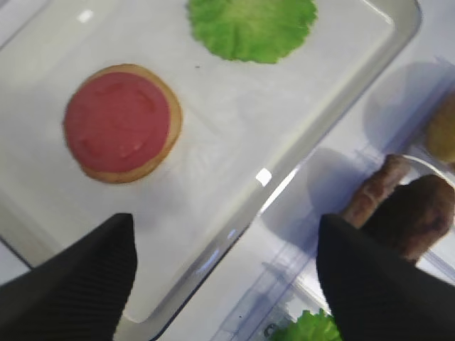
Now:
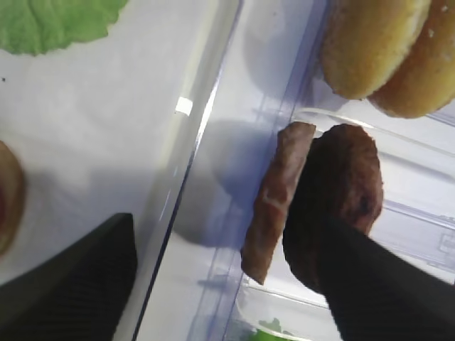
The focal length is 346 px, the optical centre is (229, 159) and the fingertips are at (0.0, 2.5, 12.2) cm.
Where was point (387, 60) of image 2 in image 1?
out of view
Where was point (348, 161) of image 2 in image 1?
[430, 195]
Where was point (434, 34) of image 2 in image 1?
out of view
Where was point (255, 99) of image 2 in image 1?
[360, 143]
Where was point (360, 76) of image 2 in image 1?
out of view
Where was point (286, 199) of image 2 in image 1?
[380, 196]
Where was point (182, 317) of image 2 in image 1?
[239, 284]
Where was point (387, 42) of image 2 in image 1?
out of view
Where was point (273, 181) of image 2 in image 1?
[375, 181]
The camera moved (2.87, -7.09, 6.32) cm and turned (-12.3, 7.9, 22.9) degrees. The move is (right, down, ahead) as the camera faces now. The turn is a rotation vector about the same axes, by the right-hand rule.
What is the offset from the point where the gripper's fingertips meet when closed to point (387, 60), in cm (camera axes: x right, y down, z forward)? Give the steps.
In image 1: out of view, so can't triangulate
Estimated depth ≈ 16.1 cm
Right of the camera ≈ 7.2 cm
Down from the camera ≈ -4.6 cm
From the fingertips = (right, down, depth) - fingertips = (7.2, -4.6, 16.1) - (0.0, 2.5, 12.2) = (7.2, -7.1, 3.9) cm
If I closed now, would that point be between the fingertips? no
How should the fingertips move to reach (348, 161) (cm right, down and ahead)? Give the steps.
In image 1: (430, 195)
Lens distortion: small
Corrected for the turn = (430, 195) rotated by (12.3, -7.9, -22.9) degrees = (359, 54)
Parallax in y = 54 - 161 = -107 px
Pixels from centre = 54 - 159 = -105 px
Depth = (focal length · move down - pixels from centre · move ahead) / parallax = (346 · (-7.09) - (-105) · 6.32) / (-107) = (-2453.14 - (-663.6)) / (-107) = -1789.54 / (-107) = 16.7 cm
Right of the camera = (x - centre x) · depth / focal length = (348 - 229) · 16.7 / 346 = 5.7 cm
Down from the camera = (y - centre y) · depth / focal length = (161 - 159) · 16.7 / 346 = 0.1 cm
From the fingertips = (right, down, depth) - fingertips = (5.7, 0.1, 16.7) - (0.0, 2.5, 12.2) = (5.7, -2.4, 4.5) cm
If I closed now, would that point be between the fingertips? no
